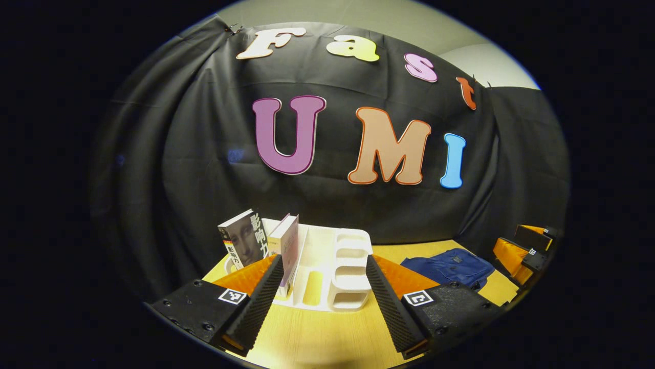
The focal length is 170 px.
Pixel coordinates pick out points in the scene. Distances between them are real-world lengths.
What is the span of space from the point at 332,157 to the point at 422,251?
0.67m

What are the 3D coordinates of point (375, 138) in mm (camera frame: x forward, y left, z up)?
(506, -161, 190)

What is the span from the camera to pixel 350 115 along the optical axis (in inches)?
19.03

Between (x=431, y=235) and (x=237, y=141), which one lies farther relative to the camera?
(x=431, y=235)

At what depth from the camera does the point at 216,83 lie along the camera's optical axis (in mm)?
387

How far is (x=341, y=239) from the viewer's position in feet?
1.43

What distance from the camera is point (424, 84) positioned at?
472 mm

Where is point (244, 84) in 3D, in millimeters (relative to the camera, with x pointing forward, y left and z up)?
(423, 297, 424)

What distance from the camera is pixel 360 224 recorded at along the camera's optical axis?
25.82 inches

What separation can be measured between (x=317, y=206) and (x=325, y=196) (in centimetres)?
5.7

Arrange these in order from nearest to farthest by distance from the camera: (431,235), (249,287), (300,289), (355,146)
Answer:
(249,287) < (300,289) < (355,146) < (431,235)

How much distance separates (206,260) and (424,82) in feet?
4.25

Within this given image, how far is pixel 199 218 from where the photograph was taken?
48.6 cm

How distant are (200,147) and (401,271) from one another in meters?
0.66

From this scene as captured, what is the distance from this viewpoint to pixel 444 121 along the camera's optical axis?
51.8 centimetres

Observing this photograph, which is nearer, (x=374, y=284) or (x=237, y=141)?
(x=374, y=284)

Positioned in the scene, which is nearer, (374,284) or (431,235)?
(374,284)

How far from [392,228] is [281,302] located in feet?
1.85

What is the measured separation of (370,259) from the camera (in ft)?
0.42

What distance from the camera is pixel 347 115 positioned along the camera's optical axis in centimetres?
48.3

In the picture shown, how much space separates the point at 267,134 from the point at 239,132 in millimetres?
107

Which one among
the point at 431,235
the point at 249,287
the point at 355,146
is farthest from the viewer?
the point at 431,235

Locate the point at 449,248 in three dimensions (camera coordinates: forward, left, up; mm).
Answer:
(672, -685, -382)
